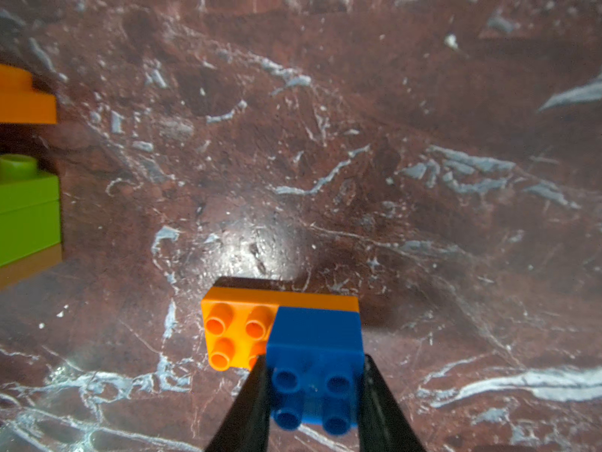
Depth of pixel x=236, y=83 from the viewer?
Answer:
3.4 inches.
Depth of pixel x=311, y=220 from the viewer?
Answer:
3.9 inches.
Depth of pixel x=186, y=125 from the viewer?
Answer:
3.7 inches.
Depth of pixel x=113, y=31 from the viewer?
Answer:
3.4 inches.
Depth of pixel x=393, y=303 from the viewer?
Answer:
4.1 inches.
Depth of pixel x=312, y=54 from the viewer?
Answer:
3.2 inches.
Estimate, in the real 3D scene, the distance from pixel x=113, y=31 to pixel x=312, y=54.
Answer:
2.7 inches.
